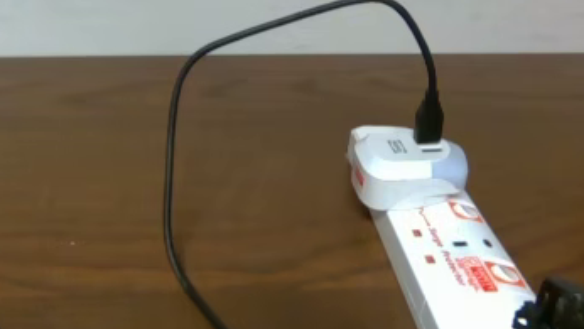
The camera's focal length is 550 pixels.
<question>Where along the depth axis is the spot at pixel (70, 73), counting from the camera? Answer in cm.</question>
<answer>It's 54.0 cm away.</answer>
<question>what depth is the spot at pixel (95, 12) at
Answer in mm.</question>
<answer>It's 567 mm away.</answer>
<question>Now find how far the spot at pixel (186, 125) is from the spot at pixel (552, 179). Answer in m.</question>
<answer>Somewhere around 0.290 m.</answer>
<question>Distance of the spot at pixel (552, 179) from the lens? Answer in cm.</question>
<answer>The spot at pixel (552, 179) sits about 43.0 cm away.</answer>
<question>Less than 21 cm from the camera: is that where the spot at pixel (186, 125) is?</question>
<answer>No</answer>
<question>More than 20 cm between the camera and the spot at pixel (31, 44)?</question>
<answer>Yes</answer>
